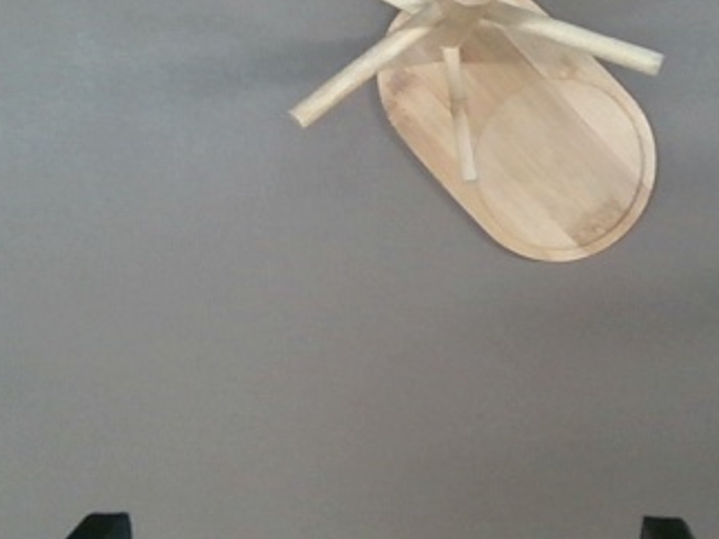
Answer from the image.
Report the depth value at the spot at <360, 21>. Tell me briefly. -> Close to 59.3 centimetres.
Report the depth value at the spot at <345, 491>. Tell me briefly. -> Roughly 64.9 centimetres from the viewpoint.
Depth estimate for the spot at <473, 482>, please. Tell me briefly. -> Roughly 64.3 centimetres from the viewpoint.
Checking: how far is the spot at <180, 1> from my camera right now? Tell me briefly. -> 59.8 centimetres from the camera.
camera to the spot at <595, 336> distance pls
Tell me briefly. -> That's 62.0 centimetres.
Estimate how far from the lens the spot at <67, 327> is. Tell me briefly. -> The camera is 63.9 centimetres from the spot at <67, 327>.
